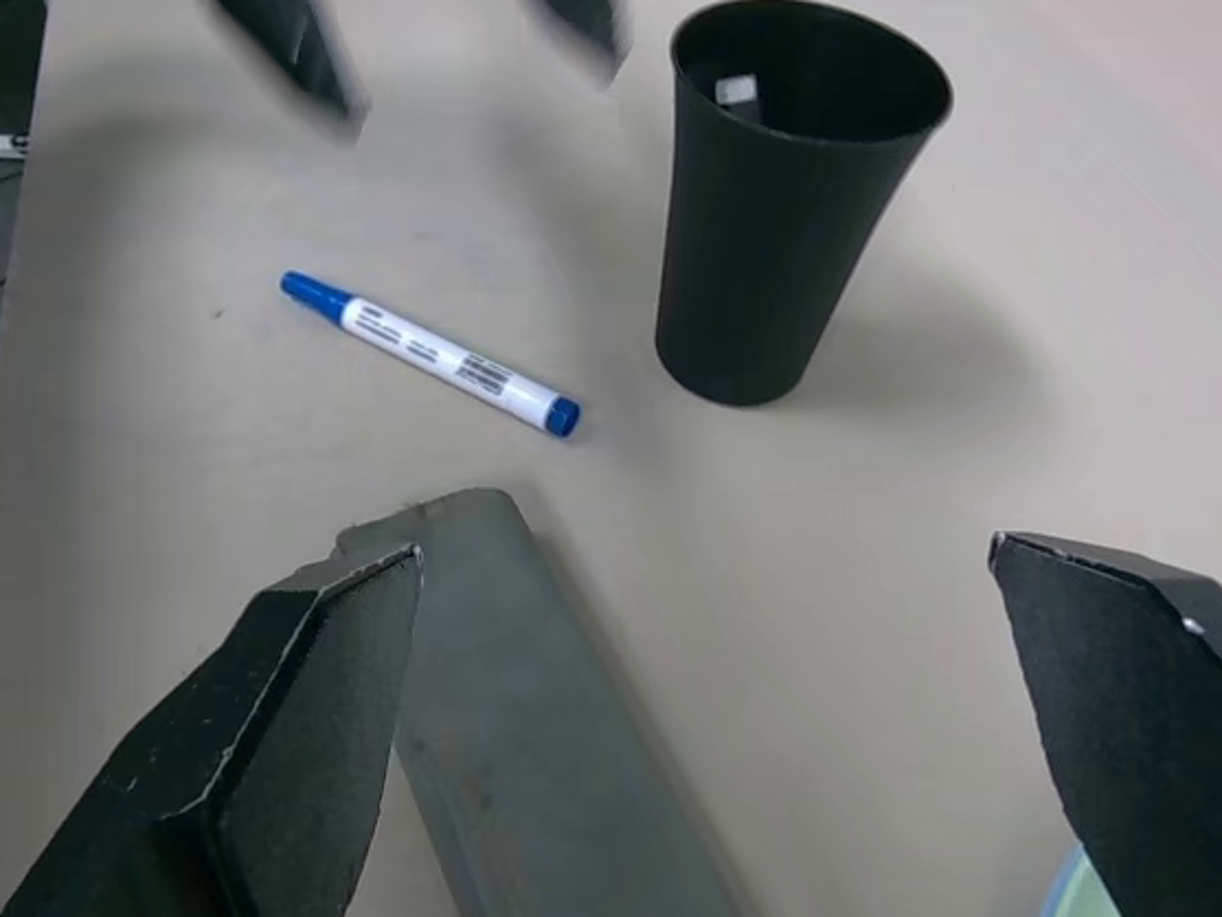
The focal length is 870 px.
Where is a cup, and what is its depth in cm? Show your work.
Pixel: (810, 104)
Opposite edges: (659, 348), (846, 12)
Size in the image = sqrt((846 - 659)**2 + (348 - 12)**2) = 385 px
True size ~ 12.2 cm
Distance = focal length * true size / size in the image = 870 * 12.2 / 385 = 27.6 cm
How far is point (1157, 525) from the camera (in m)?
0.299
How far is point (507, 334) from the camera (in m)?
0.320
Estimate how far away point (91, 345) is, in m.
0.296
